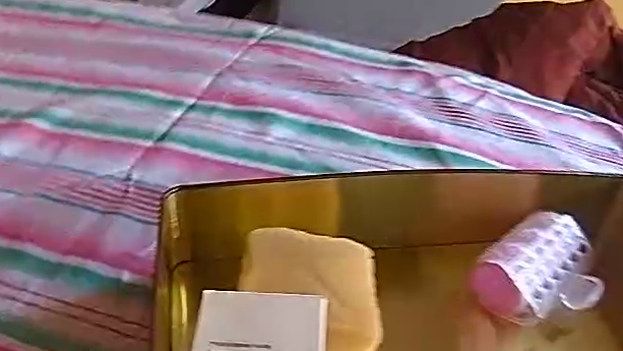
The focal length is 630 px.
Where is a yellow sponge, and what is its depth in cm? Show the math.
Pixel: (285, 258)
Endpoints: (239, 280), (378, 306)
Size in the image = sqrt((378 - 239)**2 + (306 - 280)**2) = 141 px
Real size ~ 6.4 cm
Depth = focal length * real size / size in the image = 630 * 6.4 / 141 = 28.6 cm
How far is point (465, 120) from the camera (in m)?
0.465
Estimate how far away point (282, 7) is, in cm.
100.7
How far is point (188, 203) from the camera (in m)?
0.305
